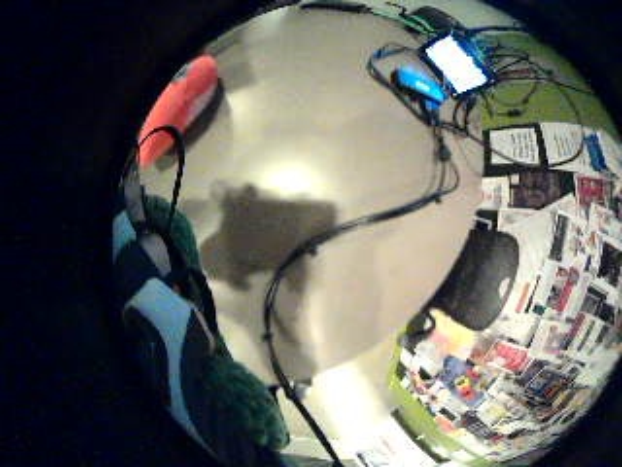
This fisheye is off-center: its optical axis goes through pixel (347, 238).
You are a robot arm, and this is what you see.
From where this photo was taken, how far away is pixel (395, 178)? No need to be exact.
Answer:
Around 164 mm
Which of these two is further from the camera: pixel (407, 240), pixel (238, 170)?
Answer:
Pixel (407, 240)
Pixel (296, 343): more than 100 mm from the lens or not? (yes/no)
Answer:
Yes
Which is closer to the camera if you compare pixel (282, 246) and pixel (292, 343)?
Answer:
Pixel (282, 246)
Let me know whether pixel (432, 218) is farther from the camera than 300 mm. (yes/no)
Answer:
No
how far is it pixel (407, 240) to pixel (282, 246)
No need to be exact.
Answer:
Around 154 mm
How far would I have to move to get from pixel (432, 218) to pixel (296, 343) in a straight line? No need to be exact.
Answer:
Around 265 mm
